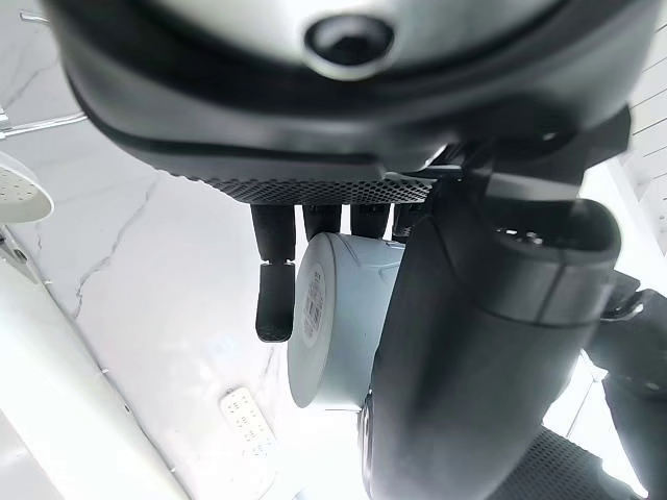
the spot at (320, 202) vs the spot at (147, 321) farther	the spot at (147, 321)
the spot at (89, 81) → the spot at (147, 321) length	759mm
closer to camera (the spot at (89, 81) vs the spot at (7, 231))	the spot at (89, 81)
the spot at (124, 213) z distance from camera	713mm
